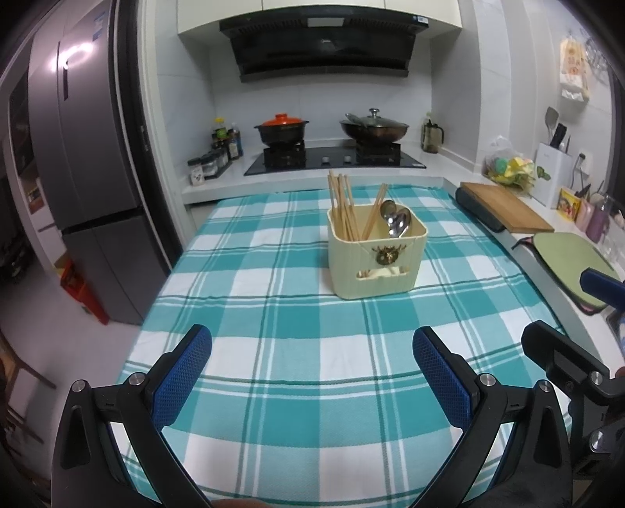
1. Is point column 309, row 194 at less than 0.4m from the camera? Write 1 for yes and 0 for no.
0
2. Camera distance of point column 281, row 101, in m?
1.099m
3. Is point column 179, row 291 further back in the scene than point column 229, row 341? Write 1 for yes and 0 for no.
1
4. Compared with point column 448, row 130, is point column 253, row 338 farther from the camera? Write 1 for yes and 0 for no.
0
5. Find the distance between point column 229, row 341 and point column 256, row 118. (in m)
1.215m
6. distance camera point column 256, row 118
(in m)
1.150m
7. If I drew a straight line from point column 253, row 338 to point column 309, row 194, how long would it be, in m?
0.571m
